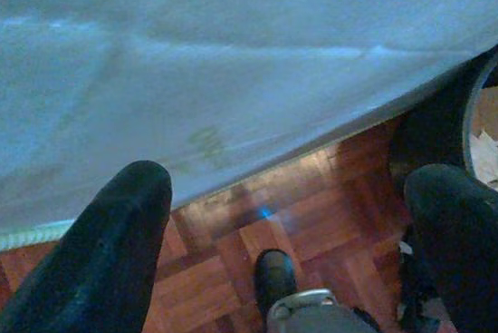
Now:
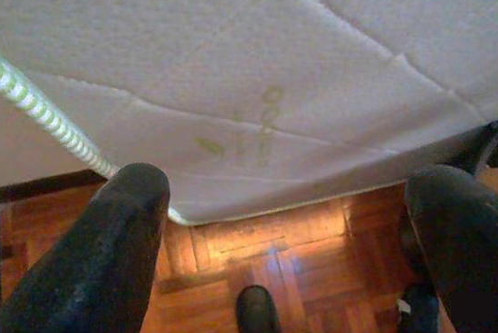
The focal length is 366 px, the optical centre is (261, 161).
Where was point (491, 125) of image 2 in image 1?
[484, 54]
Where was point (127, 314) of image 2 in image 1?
on the gripper
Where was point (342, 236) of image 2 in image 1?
[331, 187]
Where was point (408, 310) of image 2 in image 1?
[410, 252]
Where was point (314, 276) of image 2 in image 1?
[308, 234]
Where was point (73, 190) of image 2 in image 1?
hidden
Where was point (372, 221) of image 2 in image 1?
[361, 167]
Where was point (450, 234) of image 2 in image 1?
on the gripper
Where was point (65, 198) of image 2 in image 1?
hidden
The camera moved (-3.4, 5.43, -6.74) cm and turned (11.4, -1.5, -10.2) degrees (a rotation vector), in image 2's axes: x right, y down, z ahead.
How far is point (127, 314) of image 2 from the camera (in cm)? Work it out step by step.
Same point in image 1: it moves with the camera, so can't triangulate
Depth ≈ 7.2 cm
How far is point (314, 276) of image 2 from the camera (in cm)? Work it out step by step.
Same point in image 1: (308, 234)
Lens distortion: small
Corrected for the turn = (308, 234) rotated by (-11.4, 1.5, 10.2) degrees = (300, 323)
Shift in y = 323 - 276 = 47 px
Pixels from centre = 323 - 161 = 162 px
Depth = (focal length × move down - pixels from centre × move ahead) / shift = (366 × 5.43 - 162 × (-6.74)) / 47 = (1987.38 - (-1091.88)) / 47 = 3079.26 / 47 = 65.5 cm
